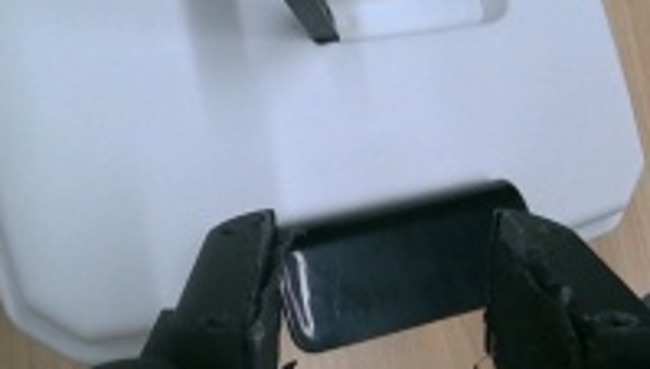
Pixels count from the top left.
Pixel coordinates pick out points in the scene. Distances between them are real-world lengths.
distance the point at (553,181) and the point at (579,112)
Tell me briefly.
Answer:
About 2.3 centimetres.
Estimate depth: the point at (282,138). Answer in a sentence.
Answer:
The depth is 17.5 centimetres.
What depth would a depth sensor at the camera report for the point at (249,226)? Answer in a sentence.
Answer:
Its depth is about 10.0 centimetres.
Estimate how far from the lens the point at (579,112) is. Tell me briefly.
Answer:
20.1 centimetres or so.
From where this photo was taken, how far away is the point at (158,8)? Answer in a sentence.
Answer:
The camera is 17.5 centimetres from the point at (158,8).
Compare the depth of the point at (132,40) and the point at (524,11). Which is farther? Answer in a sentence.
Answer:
The point at (524,11), it's more distant.
